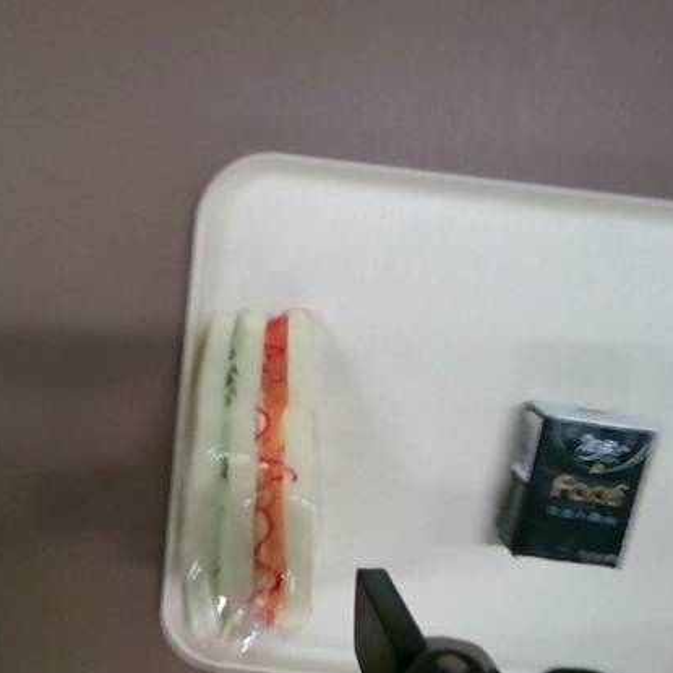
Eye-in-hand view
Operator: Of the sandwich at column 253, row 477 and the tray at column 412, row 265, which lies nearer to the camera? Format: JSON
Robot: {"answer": "sandwich"}
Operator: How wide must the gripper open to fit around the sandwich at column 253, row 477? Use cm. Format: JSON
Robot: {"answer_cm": 5.3}
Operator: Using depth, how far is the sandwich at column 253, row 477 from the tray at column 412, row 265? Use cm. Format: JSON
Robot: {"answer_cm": 12.9}
